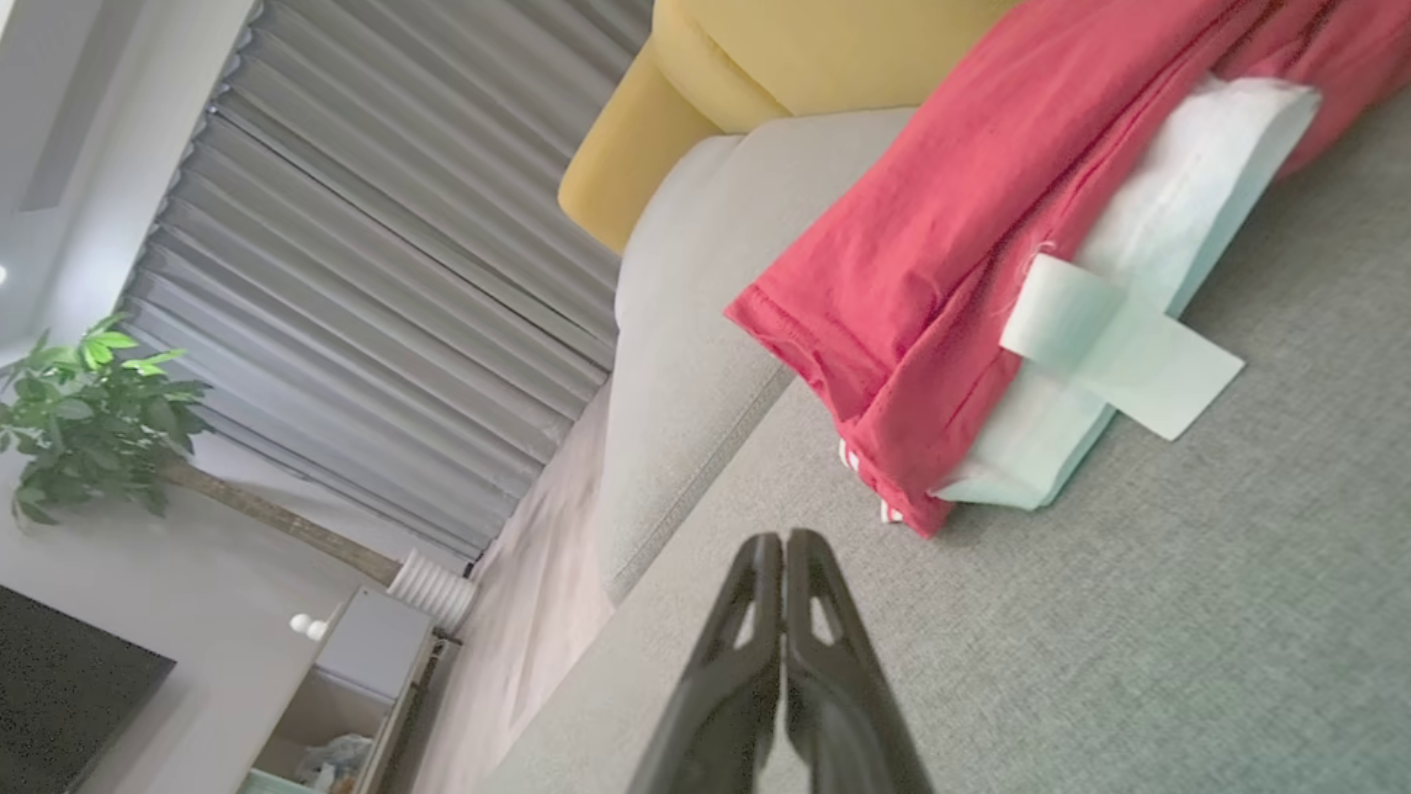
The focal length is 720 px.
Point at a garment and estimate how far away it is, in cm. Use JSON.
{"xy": [1009, 235], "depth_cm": 20.5}
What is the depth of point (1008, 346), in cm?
19.2
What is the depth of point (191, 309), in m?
3.31
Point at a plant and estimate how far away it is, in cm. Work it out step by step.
Pixel: (92, 410)
Edges: (42, 522), (139, 345)
Apparent size = sqrt((139 - 42)^2 + (522 - 345)^2) = 202 px
True size ≈ 78.3 cm
Depth = focal length * true size / apparent size = 720 * 78.3 / 202 = 279.1 cm
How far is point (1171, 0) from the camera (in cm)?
18.8
